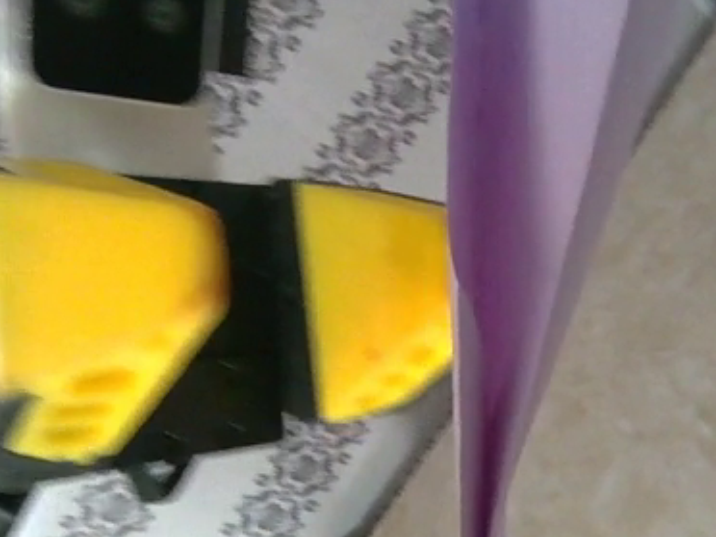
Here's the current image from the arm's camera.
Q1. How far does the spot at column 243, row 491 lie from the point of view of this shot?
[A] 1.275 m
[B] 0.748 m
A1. B

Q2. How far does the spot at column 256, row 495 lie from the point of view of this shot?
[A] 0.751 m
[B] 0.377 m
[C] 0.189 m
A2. A

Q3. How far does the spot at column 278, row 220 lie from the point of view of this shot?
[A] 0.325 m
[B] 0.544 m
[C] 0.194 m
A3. C

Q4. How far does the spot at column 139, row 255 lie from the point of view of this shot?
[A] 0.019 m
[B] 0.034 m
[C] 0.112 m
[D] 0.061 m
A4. C

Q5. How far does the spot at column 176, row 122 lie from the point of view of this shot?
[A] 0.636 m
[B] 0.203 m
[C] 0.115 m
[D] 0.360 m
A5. B

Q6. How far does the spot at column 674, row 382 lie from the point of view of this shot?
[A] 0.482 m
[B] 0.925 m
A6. A

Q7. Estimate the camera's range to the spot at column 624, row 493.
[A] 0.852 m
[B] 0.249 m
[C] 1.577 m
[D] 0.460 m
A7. D

